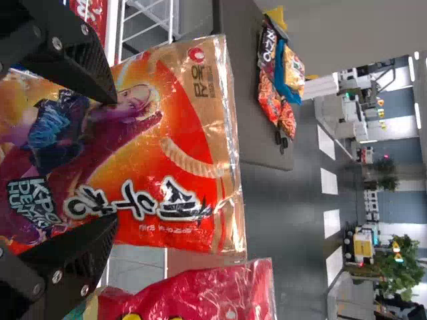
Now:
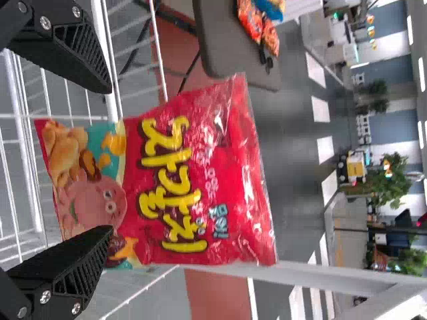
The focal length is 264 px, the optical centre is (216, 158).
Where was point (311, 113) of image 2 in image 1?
[319, 185]
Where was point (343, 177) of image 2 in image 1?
[349, 255]
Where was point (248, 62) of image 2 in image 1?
[263, 143]
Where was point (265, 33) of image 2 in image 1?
[283, 116]
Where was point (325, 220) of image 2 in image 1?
[328, 302]
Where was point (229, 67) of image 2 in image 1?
[243, 149]
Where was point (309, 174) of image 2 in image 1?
[314, 248]
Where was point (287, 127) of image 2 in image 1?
[294, 197]
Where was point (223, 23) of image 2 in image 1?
[242, 106]
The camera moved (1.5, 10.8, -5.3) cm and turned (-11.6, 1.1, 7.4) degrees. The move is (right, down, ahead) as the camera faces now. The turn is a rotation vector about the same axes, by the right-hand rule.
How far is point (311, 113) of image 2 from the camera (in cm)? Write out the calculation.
In image 1: (319, 185)
Lens distortion: small
Without the rotation = (319, 185) rotated by (11.6, -1.1, -7.4) degrees = (313, 118)
Parallax in y = 118 - 113 = 5 px, too small to triangulate
Depth by eye ≈ 504.5 cm
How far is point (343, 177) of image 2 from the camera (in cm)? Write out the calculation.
In image 1: (349, 255)
Lens distortion: small
Without the rotation = (349, 255) rotated by (11.6, -1.1, -7.4) degrees = (344, 181)
Parallax in y = 181 - 177 = 4 px, too small to triangulate
Depth by eye ≈ 672.5 cm
